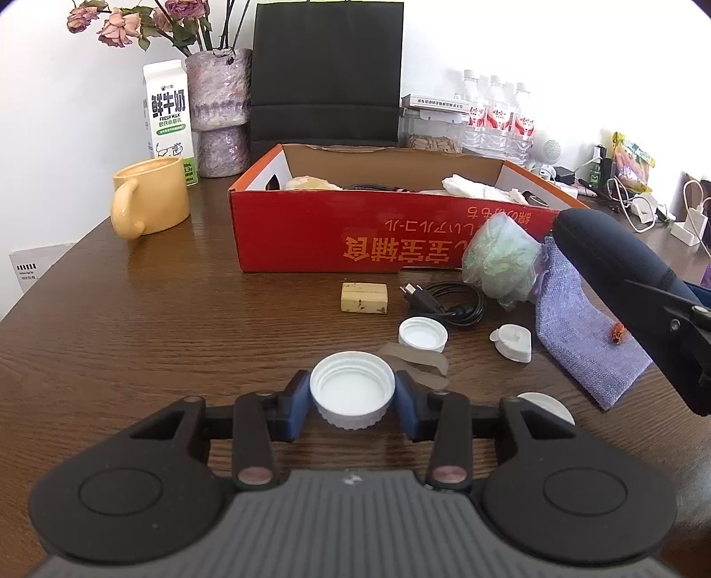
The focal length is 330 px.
I need the actual distance from point (514,208) to point (574,246), not the on-screen one. In cm, please. 10.6 cm
I need the actual distance from point (413,416) to point (96,380), not the on-screen one. In cm, please. 19.1 cm
I need the actual distance from point (239,459) to point (432,111), not the on-screen one. In cm, please. 55.7 cm
From where the camera stands, is point (481,443) or point (432,111) closer? Going with point (481,443).
Camera-to-point (574,246) range in cm? Point (574,246) sits about 13.9 cm away.
